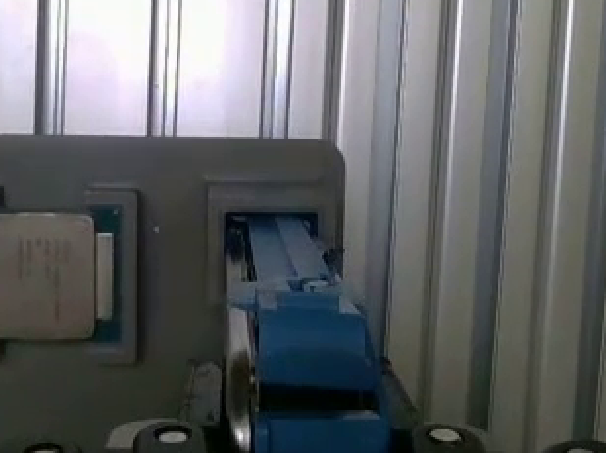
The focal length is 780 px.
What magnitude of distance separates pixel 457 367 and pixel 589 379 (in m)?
0.050

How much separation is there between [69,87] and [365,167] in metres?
0.107

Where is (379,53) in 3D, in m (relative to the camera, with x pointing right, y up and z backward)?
(0.027, 0.061, -0.271)

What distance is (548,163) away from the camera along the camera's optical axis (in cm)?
28.5

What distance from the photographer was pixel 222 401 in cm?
14.6

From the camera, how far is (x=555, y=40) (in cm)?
27.8

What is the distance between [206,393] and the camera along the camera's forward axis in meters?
0.148

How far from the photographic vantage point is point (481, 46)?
27.4cm

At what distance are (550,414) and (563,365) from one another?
0.019m

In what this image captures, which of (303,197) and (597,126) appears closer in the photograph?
(303,197)

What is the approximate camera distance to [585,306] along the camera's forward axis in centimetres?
29.6

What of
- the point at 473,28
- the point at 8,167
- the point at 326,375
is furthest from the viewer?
the point at 473,28

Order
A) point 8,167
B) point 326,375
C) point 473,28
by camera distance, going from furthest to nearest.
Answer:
point 473,28 → point 8,167 → point 326,375

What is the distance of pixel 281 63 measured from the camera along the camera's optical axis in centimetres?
26.7

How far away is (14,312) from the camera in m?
0.248

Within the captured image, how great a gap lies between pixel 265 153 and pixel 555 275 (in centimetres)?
11.5

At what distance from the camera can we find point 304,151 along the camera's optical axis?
26.6cm

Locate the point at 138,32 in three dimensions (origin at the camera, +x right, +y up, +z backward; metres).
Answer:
(-0.057, 0.067, -0.258)

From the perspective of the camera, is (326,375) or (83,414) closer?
(326,375)

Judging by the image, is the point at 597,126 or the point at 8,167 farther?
the point at 597,126

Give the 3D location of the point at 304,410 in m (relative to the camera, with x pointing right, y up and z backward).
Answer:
(0.000, -0.029, -0.127)

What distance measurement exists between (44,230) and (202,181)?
2.15 inches

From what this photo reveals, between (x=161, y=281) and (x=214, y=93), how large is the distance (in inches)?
2.64
